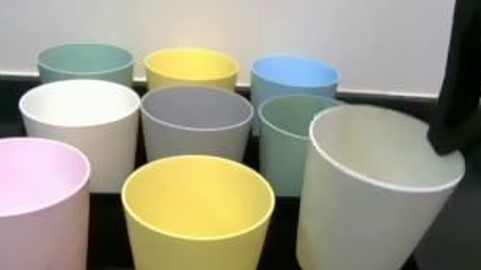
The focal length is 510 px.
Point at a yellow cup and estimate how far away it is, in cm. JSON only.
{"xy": [197, 200], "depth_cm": 31.0}
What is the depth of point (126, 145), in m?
0.36
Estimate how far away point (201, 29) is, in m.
0.51
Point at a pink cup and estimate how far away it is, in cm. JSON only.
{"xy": [5, 189], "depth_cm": 29.9}
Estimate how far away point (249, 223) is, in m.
0.30
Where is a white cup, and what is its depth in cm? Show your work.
Location: (357, 197)
Edge pixels: (307, 161), (421, 236)
Size in pixels = sqrt((421 - 307)^2 + (236 - 161)^2) = 136 px
Real size ≈ 6.8 cm
Depth = focal length * real size / size in pixels = 510 * 6.8 / 136 = 25.5 cm
